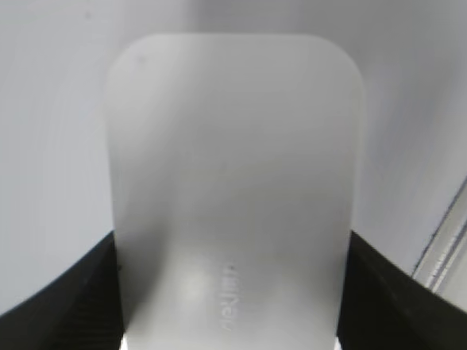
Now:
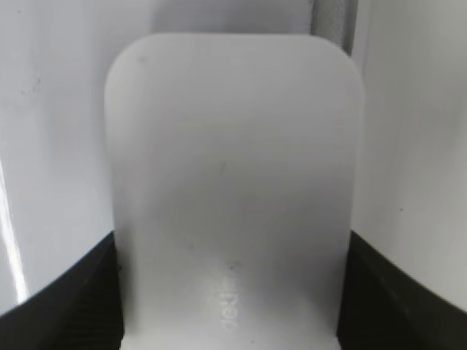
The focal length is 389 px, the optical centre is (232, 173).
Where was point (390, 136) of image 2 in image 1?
out of view
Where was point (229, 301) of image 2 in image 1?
moved
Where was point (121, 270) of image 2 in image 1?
on the gripper
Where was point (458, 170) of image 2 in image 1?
out of view
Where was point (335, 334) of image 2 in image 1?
on the gripper
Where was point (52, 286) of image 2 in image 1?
on the gripper
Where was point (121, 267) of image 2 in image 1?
on the gripper
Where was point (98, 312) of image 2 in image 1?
on the gripper
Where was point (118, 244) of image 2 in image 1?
on the gripper
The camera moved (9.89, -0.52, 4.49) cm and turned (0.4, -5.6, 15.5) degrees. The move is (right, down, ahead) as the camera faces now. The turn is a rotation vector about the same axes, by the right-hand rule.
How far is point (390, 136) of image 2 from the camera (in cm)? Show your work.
In image 1: out of view, so can't triangulate
Estimated depth ~ 15.8 cm
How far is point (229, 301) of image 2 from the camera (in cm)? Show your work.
In image 1: it moved, so can't triangulate
Estimated depth ~ 10.3 cm
